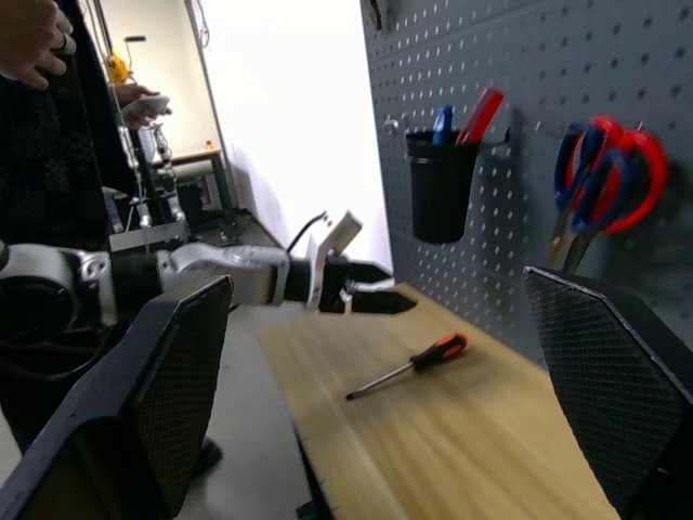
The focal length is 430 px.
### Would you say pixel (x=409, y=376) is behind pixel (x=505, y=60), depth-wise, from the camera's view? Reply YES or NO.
YES.

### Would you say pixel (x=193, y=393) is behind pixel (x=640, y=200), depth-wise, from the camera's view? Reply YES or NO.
NO.

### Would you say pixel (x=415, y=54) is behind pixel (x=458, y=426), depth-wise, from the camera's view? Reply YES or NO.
YES.

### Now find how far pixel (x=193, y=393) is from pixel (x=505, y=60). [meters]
Approximately 0.448 meters.

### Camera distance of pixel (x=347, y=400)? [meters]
Approximately 0.526 meters.

